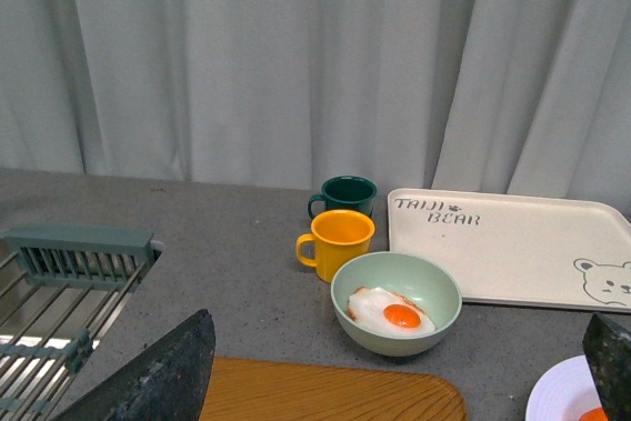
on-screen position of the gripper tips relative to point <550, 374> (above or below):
above
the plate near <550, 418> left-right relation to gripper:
right
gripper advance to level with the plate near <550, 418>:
6 inches
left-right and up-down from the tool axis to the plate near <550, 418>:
right by 6 inches and down by 9 inches
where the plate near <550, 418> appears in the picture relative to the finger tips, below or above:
below
